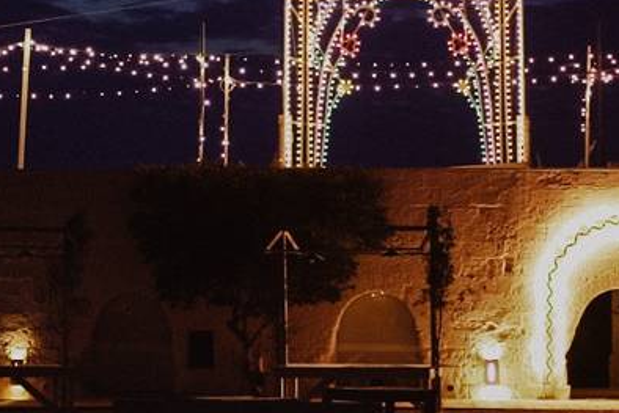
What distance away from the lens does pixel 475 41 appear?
2360 centimetres

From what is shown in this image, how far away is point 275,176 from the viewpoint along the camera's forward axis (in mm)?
22713

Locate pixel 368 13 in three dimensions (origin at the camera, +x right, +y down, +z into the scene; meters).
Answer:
(0.74, -2.43, 23.90)

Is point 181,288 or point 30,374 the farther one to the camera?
point 181,288

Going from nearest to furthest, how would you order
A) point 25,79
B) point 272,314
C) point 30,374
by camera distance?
point 30,374
point 272,314
point 25,79

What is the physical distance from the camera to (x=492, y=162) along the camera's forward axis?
2367 centimetres

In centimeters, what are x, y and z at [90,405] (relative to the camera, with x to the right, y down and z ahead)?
(-244, 223, 2170)

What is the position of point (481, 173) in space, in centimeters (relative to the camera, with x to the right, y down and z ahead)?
(207, -39, 2286)

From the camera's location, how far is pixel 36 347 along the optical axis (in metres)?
23.1

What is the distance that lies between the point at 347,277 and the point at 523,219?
223 centimetres

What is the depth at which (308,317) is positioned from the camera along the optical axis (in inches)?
900

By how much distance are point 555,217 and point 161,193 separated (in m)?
4.70

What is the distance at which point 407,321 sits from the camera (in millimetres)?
25359

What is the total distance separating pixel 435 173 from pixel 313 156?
192cm

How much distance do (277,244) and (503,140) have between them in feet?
17.4

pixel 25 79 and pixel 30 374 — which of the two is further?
pixel 25 79

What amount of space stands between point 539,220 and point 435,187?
4.33 feet

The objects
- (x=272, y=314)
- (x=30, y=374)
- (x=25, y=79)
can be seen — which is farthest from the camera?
(x=25, y=79)

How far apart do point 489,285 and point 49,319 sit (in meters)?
5.26

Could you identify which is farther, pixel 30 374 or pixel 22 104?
pixel 22 104

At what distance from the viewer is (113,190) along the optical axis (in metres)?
23.4

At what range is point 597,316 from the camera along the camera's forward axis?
1061 inches

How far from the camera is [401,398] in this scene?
15657 mm
